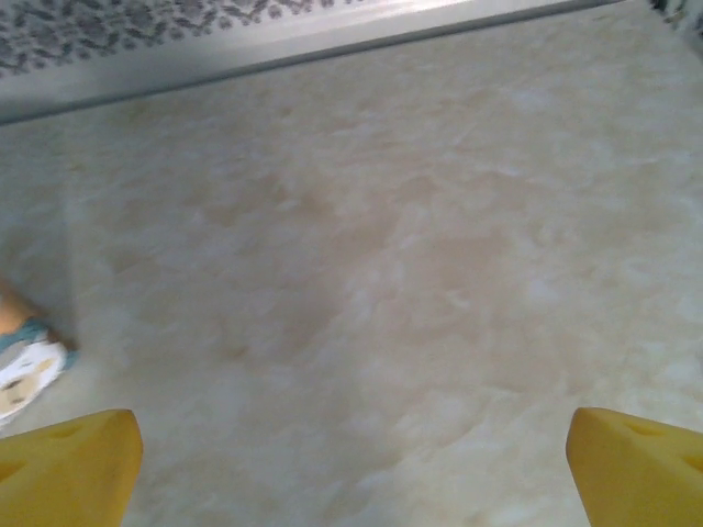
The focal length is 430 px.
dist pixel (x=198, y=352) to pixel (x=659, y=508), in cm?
Straight line: 26.9 cm.
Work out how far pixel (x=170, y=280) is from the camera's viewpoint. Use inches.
Around 13.1 in.
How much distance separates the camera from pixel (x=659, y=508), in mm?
Looks like 68 mm.
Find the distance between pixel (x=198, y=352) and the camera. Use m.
About 0.290 m.
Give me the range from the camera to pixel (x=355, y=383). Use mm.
257 mm, roughly.
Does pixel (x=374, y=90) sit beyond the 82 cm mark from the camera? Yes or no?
No.
